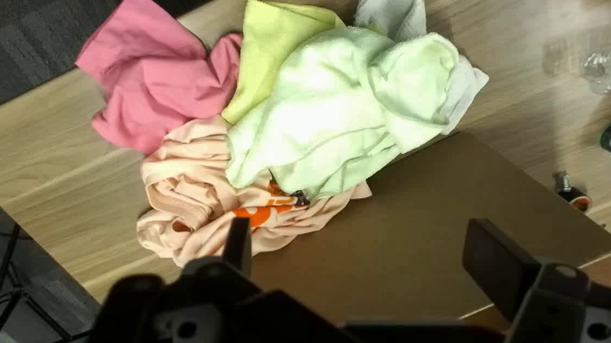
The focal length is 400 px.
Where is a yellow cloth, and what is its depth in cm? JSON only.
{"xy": [281, 24], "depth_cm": 45.1}
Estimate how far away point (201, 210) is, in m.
0.535
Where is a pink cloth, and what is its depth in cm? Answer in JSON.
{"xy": [170, 85], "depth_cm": 44.1}
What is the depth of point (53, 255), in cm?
59.0
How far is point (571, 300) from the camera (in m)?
0.095
